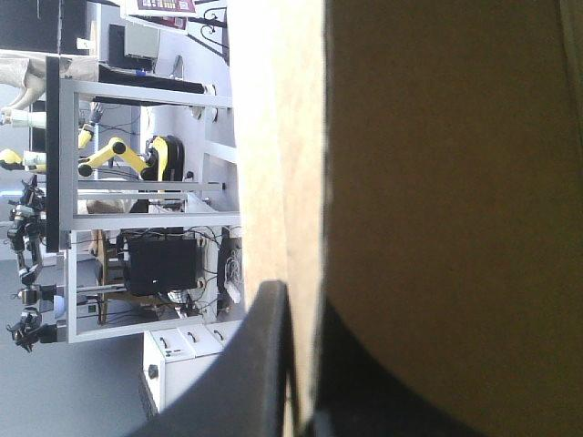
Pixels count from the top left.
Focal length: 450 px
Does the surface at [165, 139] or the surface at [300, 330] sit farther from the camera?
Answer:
the surface at [165, 139]
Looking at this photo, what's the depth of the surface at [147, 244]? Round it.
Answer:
about 289 cm
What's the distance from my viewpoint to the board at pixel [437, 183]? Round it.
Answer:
about 10 cm
